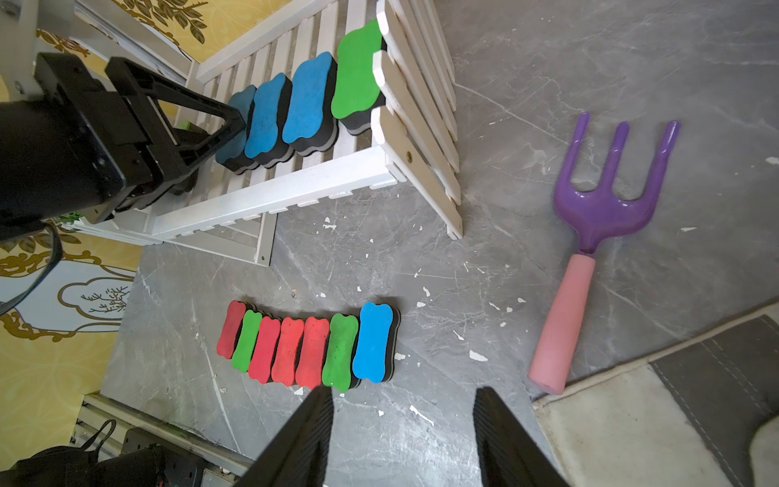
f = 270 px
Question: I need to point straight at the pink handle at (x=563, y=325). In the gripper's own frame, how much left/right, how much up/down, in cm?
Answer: right 12.7 centimeters and down 5.8 centimeters

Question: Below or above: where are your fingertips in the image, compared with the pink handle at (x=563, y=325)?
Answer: below

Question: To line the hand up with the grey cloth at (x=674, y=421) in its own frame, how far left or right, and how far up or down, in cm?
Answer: right 18.3 centimeters and down 9.2 centimeters

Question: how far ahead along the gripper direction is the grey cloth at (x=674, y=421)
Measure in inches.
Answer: 2.1 inches

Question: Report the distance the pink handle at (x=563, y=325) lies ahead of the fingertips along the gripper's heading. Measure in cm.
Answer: 10.2 centimeters

